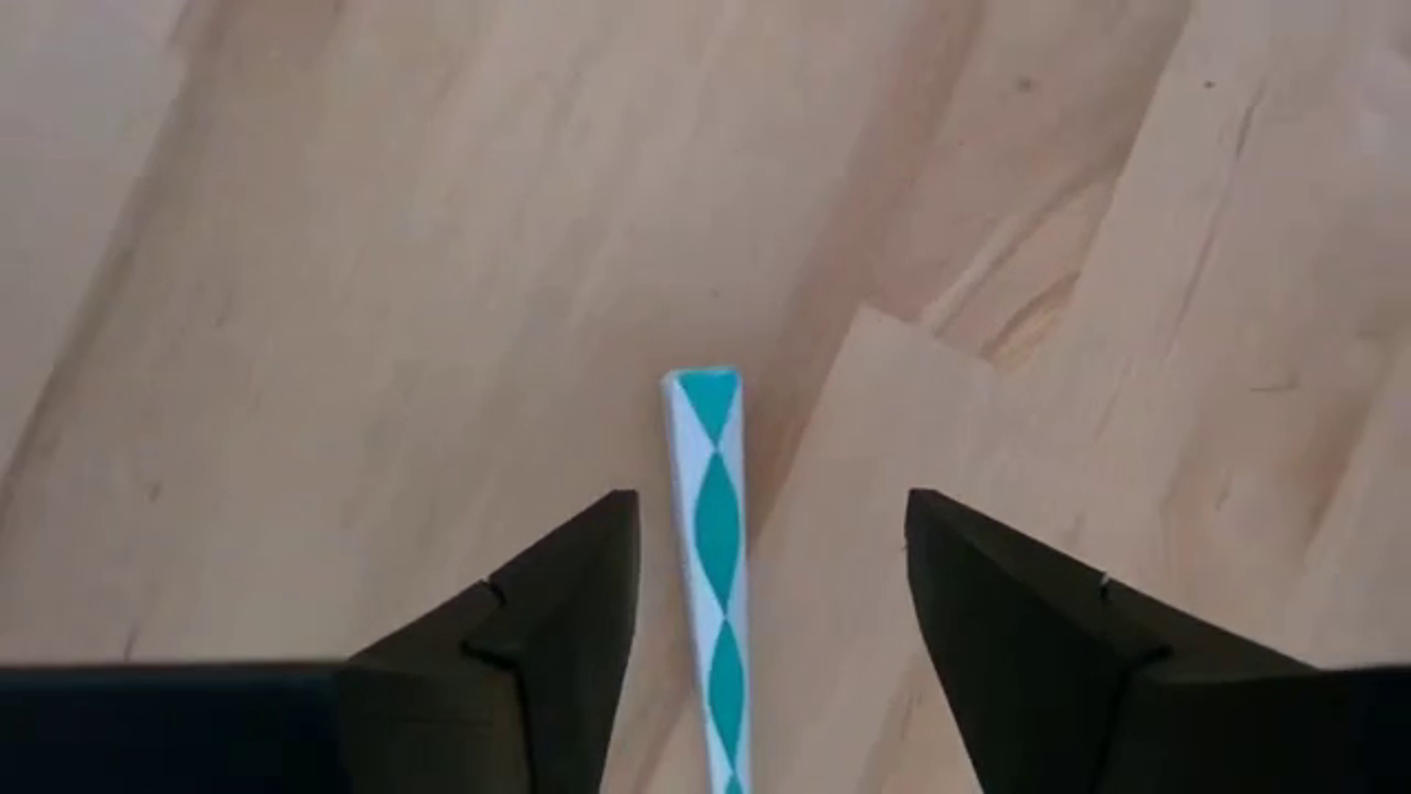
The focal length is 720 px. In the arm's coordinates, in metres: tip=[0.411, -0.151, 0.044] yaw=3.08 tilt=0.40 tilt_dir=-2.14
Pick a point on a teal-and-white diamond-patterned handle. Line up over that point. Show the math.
Teal-and-white diamond-patterned handle: at (702, 389)
Where the gripper would land: (725, 497)
Gap right in the picture ≈ -0.005 m
Gap up in the picture ≈ 0.022 m
Picture right, in the arm's axes = (cos(yaw), sin(yaw)) = (cos(3.08), sin(3.08)) = (-0.998, 0.062)
Picture up, in the arm's axes = (-sin(yaw), cos(yaw)) = (-0.062, -0.998)
Move = gap right × picture right + gap up × picture up = -0.005 × (-0.998, 0.062) + 0.022 × (-0.062, -0.998) = (0.004, -0.022) m
New position = tip + move = (0.411, -0.151) + (0.004, -0.022) = (0.415, -0.173) m
Distance to move = √(0.004² + (-0.022)²) = 0.022 m
Lined up before moving (within 0.02 m)? 0.022 ≥ 0.02, so no
